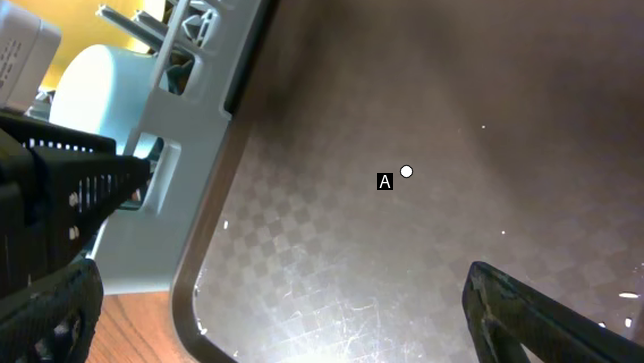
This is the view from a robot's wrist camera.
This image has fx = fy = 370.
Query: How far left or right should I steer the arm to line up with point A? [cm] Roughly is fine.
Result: right 9
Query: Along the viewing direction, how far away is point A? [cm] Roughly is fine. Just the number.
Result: 26
